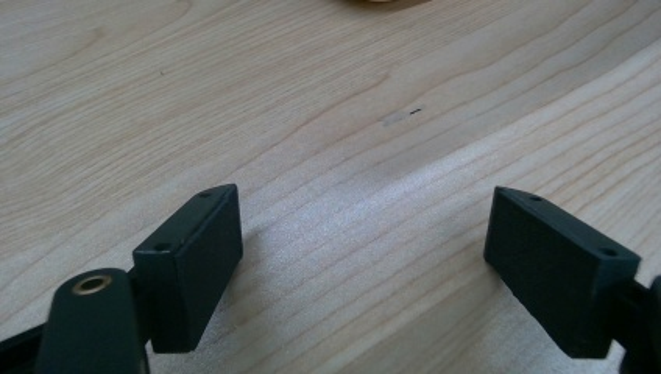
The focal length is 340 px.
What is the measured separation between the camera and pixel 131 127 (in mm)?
126

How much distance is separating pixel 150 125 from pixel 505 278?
130mm

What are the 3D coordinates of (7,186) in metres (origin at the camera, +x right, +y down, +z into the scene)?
(-0.110, 0.000, 0.114)

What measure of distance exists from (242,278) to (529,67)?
14.1cm

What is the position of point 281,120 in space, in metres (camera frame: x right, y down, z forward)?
(-0.019, -0.025, 0.128)

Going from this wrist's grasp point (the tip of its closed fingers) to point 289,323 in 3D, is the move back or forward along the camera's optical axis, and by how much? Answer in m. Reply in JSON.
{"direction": "back", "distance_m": 0.019}

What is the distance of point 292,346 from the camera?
0.09 m

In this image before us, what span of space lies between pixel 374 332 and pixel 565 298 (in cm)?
4.7

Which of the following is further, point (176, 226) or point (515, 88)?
point (515, 88)

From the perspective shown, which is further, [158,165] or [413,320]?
[158,165]

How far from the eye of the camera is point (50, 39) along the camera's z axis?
0.15m

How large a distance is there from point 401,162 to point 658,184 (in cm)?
8.7

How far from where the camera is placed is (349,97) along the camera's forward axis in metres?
0.13

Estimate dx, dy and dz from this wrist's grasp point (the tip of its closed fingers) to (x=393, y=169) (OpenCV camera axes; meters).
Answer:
(0.012, -0.014, 0.004)

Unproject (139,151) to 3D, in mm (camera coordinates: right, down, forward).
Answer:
(-69, -13, 121)

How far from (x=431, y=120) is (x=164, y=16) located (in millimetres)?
131

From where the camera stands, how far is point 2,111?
12.9 cm

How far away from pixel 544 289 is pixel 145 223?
0.11 meters

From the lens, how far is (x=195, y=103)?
0.432 feet

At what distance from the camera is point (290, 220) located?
4.28 inches

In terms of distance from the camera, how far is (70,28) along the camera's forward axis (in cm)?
15.2

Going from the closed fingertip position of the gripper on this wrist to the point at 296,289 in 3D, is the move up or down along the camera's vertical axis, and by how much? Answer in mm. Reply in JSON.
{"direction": "down", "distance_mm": 22}

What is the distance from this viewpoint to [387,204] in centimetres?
11.1

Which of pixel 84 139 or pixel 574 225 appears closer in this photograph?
pixel 574 225

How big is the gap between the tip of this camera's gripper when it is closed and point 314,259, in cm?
2.3

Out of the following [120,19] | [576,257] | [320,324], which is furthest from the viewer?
[120,19]

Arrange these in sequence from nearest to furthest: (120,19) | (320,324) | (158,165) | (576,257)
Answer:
(576,257) → (320,324) → (158,165) → (120,19)
